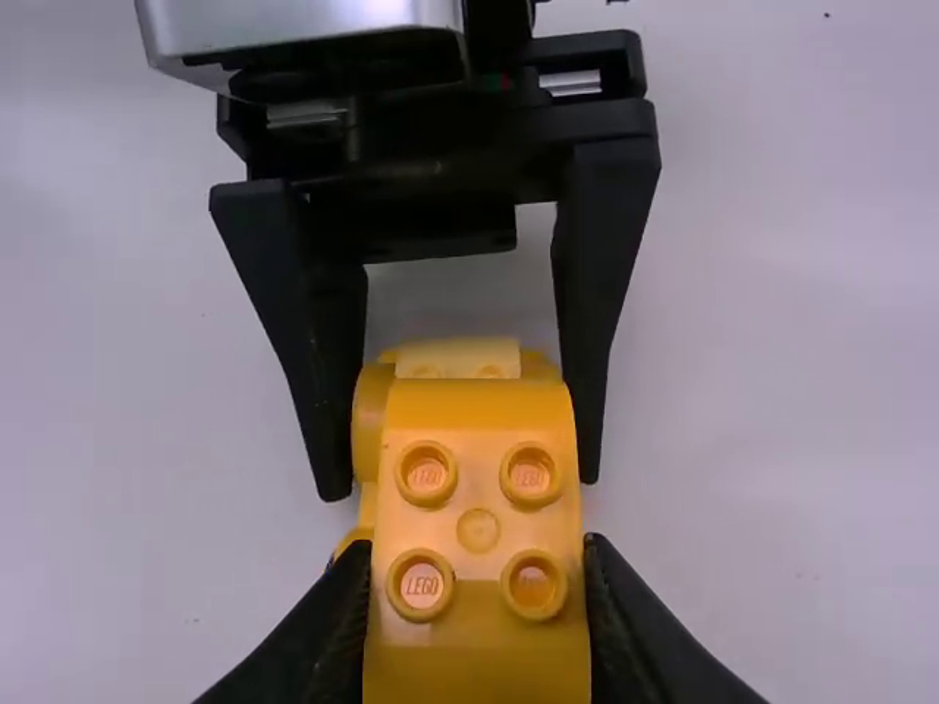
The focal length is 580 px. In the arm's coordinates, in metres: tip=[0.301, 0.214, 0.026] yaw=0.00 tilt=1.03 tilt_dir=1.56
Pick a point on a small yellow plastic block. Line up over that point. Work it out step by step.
Small yellow plastic block: at (464, 451)
Where the gripper would land: (475, 569)
Offset right in the picture: about -0.001 m
Offset up in the picture: about 0.015 m
Picture right, in the arm's axes = (cos(yaw), sin(yaw)) = (cos(0.00), sin(0.00)) = (1.000, 0.000)
Picture up, in the arm's axes = (-sin(yaw), cos(yaw)) = (0.000, 1.000)
Move = offset right * picture right + offset up * picture up = -0.001 * (1.000, 0.000) + 0.015 * (0.000, 1.000) = (-0.001, 0.015) m
New position = tip + move = (0.301, 0.214) + (-0.001, 0.015) = (0.300, 0.229) m
Distance to move = sqrt((-0.001)^2 + 0.015^2) = 0.015 m
Lined up to begin with (within 0.02 m)? 0.015 < 0.02, so yes
